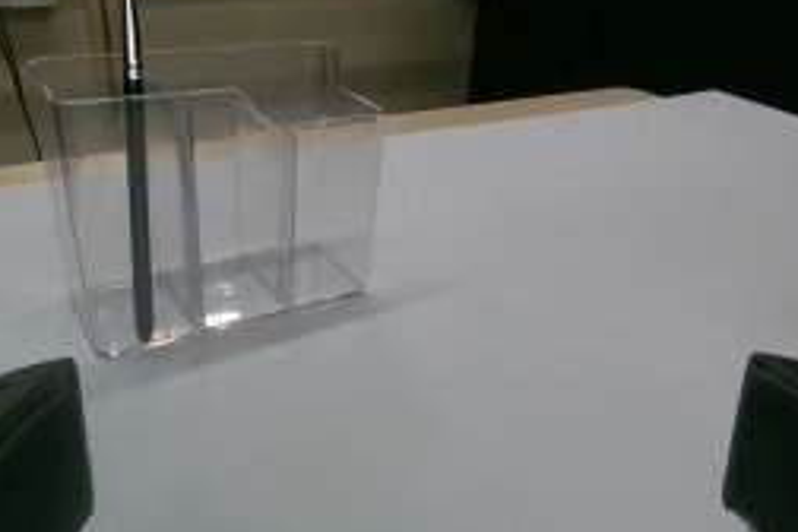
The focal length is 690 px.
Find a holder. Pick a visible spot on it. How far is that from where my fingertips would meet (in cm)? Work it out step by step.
Where the fingertips would meet: pixel (398, 384), depth ≈ 11.4 cm
Holder: pixel (261, 134), depth ≈ 25.3 cm
Forward = object depth − fingertip depth = 25.3 − 11.4 = 13.9 cm
Right of the fingertips ≈ -3.9 cm
Down from the fingertips ≈ -8.3 cm
Total distance = √(forward² + right² + down²) = √(13.9² + (-3.9)² + (-8.3)²) = 16.7 cm
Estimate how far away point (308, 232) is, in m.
0.288
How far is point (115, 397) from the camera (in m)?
0.256
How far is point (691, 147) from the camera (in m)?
0.536
